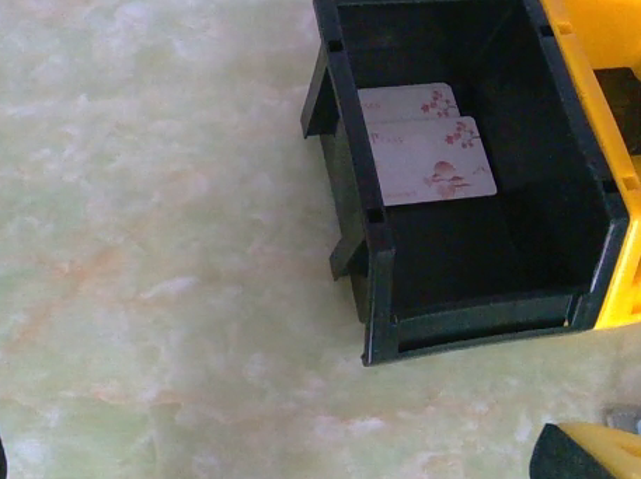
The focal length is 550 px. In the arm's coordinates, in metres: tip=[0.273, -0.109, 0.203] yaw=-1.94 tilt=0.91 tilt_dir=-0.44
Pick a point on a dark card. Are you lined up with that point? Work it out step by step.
Dark card: at (631, 108)
Going straight down, the gripper lands at: (233, 454)
Gap right in the picture: about 0.249 m
Gap up in the picture: about 0.211 m
Picture right, in the arm's axes = (cos(yaw), sin(yaw)) = (cos(-1.94), sin(-1.94)) = (-0.361, -0.933)
Picture up, in the arm's axes = (-sin(yaw), cos(yaw)) = (0.933, -0.361)
Move = gap right * picture right + gap up * picture up = 0.249 * (-0.361, -0.933) + 0.211 * (0.933, -0.361) = (0.107, -0.308) m
New position = tip + move = (0.273, -0.109) + (0.107, -0.308) = (0.380, -0.417) m
Distance to move = sqrt(0.107^2 + (-0.308)^2) = 0.326 m
Lined up (within 0.02 m)? 0.326 >= 0.02, so no
